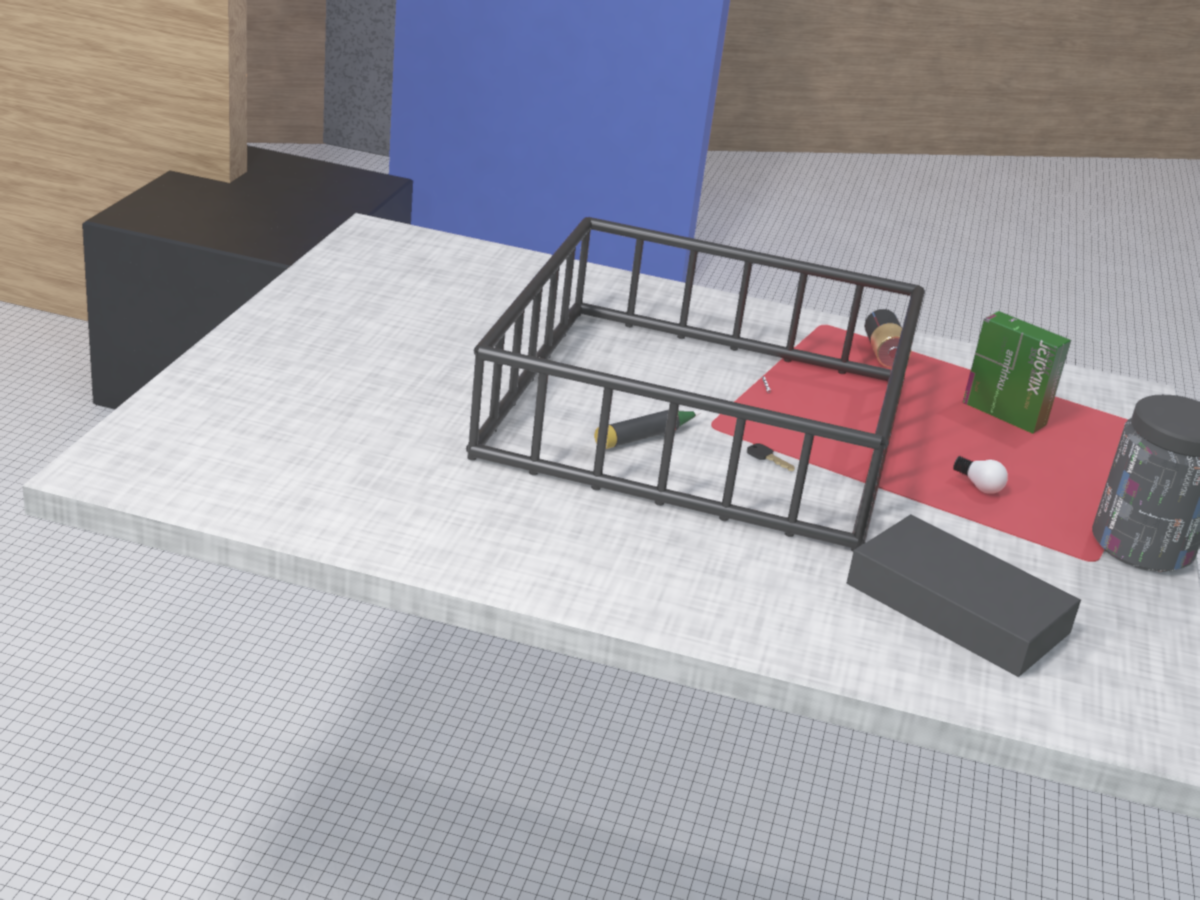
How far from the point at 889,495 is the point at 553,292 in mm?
342

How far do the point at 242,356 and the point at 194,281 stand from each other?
1.084 meters

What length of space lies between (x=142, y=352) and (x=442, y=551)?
1.484 metres

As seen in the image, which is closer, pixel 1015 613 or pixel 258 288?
pixel 1015 613

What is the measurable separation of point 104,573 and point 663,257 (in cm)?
137.0

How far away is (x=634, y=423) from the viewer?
1.262 meters

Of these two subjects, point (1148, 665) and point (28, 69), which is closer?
point (1148, 665)

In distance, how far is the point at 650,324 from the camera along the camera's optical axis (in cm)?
145.2

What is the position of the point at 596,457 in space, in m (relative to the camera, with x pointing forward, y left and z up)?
(1.186, 0.003, -0.006)

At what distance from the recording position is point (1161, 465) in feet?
3.742

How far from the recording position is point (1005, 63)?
406.8 centimetres

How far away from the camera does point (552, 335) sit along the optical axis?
1.377 m

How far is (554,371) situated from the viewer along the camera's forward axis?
45.61 inches

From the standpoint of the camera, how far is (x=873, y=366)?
1.416 m

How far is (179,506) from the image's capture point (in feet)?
3.674

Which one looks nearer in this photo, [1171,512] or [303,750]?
[1171,512]

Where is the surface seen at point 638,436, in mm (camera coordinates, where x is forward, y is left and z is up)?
(1263, -31, 11)
